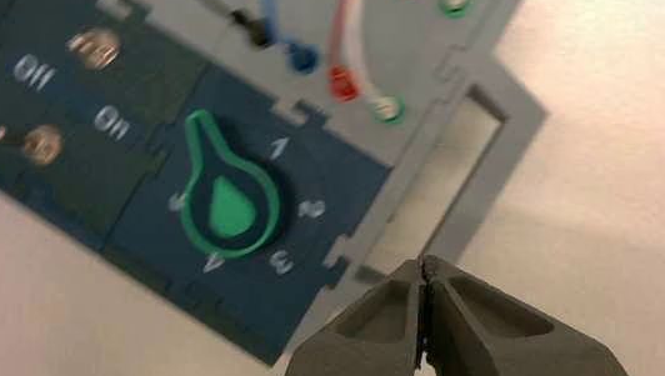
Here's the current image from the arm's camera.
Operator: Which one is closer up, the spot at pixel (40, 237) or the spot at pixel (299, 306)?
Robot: The spot at pixel (299, 306).
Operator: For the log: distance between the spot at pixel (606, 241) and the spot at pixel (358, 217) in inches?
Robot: Just about 6.6 inches.
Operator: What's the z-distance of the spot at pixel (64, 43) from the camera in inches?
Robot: It's 10.5 inches away.
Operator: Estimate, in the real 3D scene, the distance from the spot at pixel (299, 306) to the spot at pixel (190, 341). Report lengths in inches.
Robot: About 5.2 inches, straight-line.
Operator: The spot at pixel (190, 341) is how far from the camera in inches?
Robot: It's roughly 13.8 inches from the lens.
